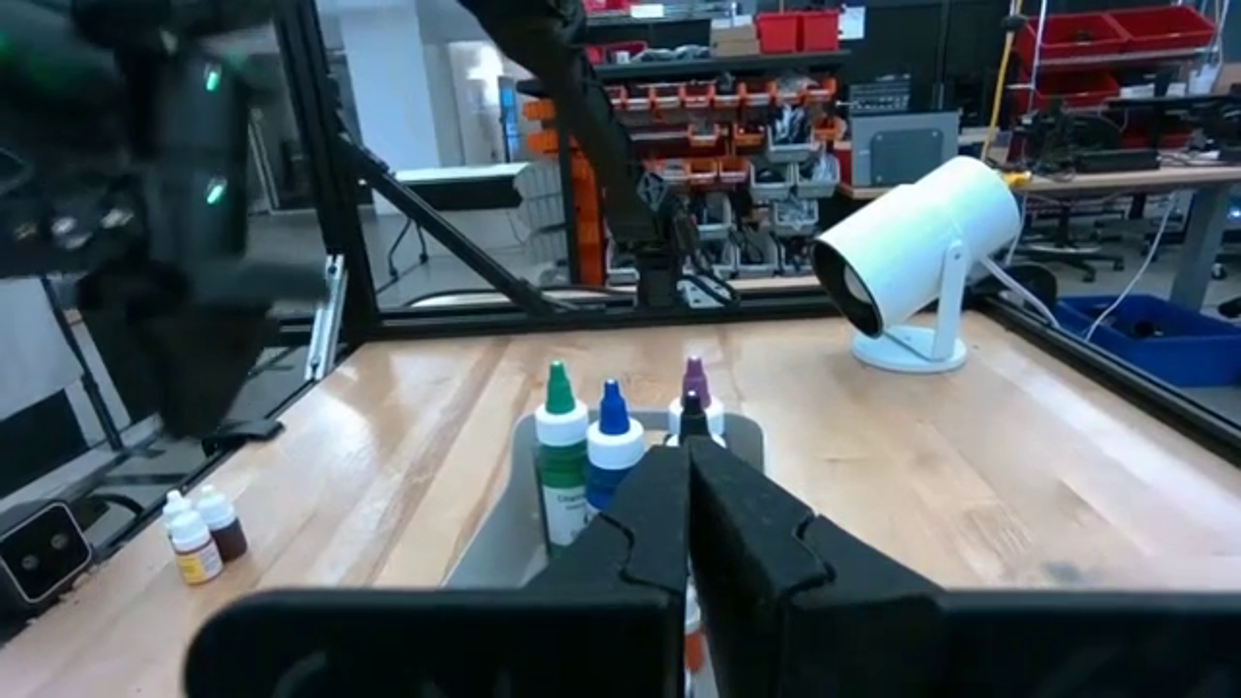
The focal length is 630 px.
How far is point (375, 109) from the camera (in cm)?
464.2
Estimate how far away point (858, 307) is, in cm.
59.2
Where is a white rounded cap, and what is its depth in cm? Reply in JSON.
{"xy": [613, 448], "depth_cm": 29.1}
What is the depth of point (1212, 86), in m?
3.658
